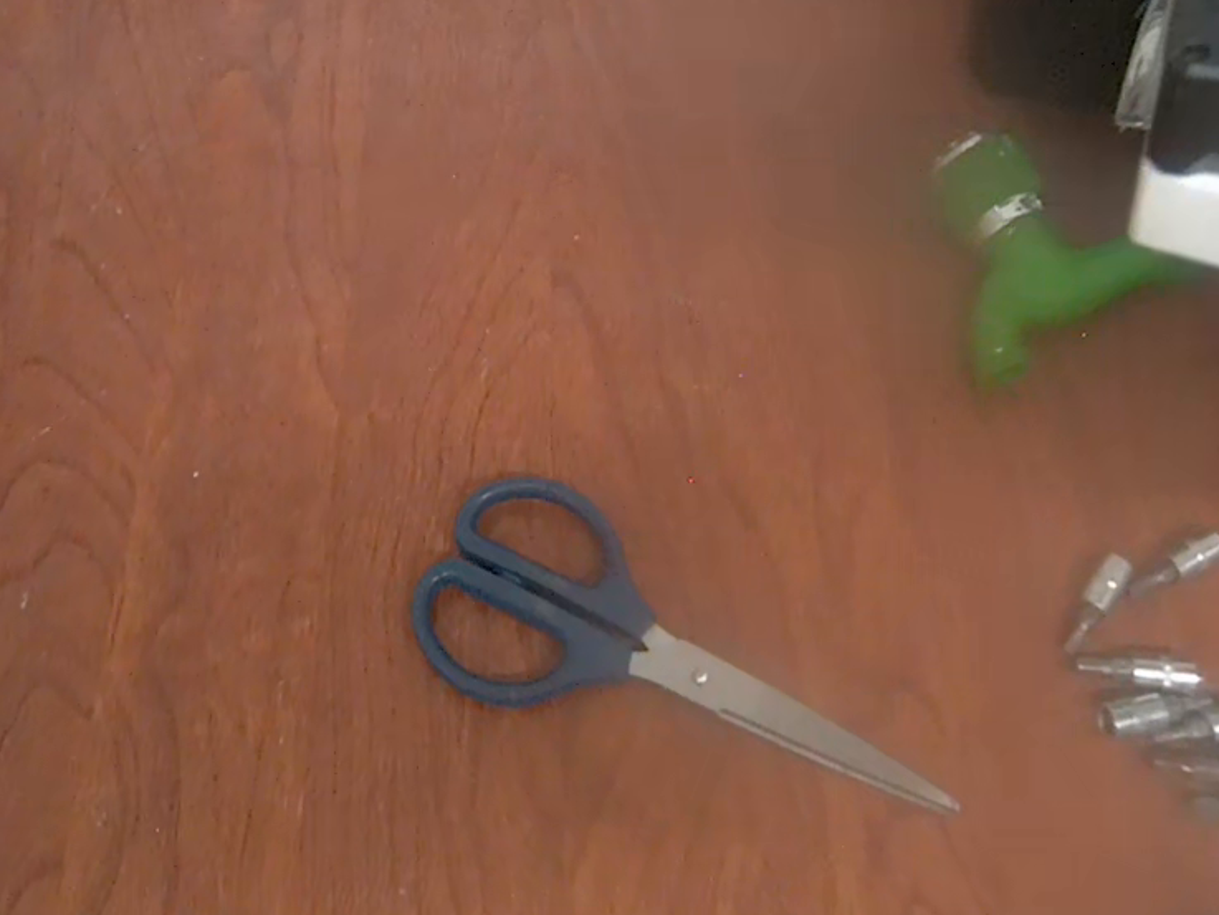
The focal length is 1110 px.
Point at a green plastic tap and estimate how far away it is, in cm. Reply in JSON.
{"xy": [1044, 280], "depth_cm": 38.2}
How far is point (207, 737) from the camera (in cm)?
32.4
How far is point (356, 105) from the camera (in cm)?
45.6
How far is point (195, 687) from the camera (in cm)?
33.2
